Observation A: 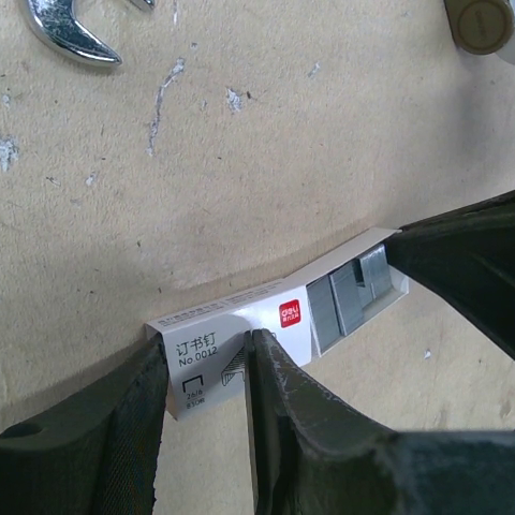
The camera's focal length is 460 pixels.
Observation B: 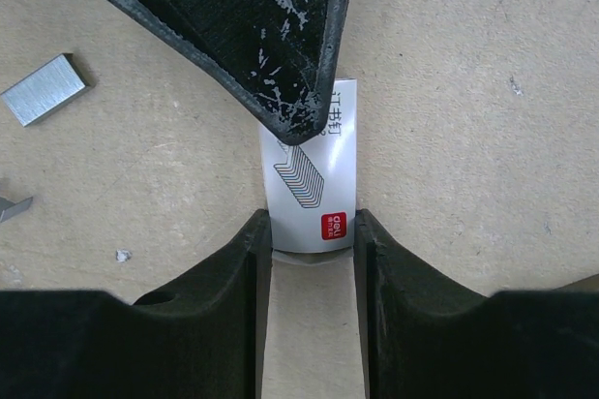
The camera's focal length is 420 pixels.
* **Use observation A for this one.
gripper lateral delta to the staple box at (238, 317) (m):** 0.008 right
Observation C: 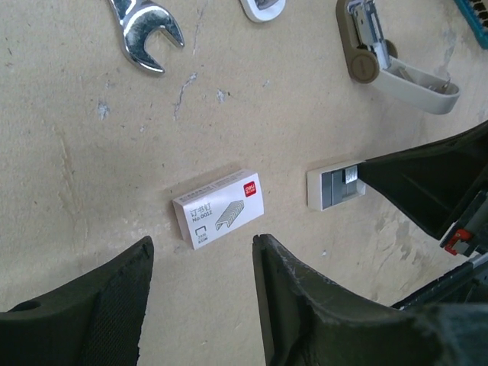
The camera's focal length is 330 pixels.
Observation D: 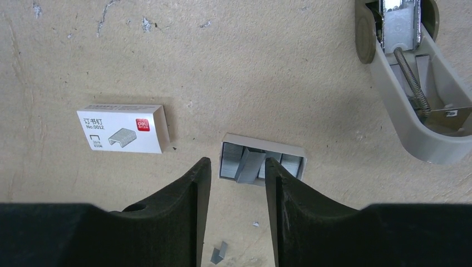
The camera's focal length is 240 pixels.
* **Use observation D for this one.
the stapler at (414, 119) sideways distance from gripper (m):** 0.062 right
